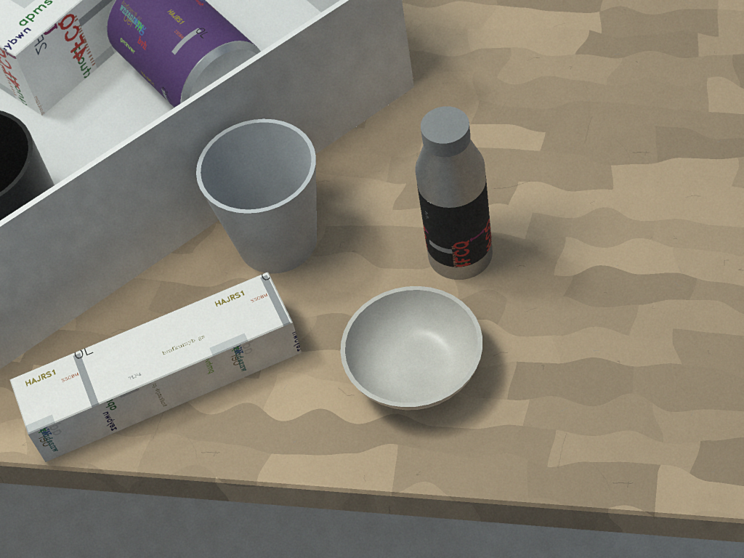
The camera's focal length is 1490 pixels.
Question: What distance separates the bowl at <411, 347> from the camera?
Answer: 97.7cm

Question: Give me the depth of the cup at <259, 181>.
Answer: 103.6cm

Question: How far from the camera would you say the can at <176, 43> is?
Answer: 106.6cm

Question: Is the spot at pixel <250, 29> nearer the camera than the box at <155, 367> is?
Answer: no

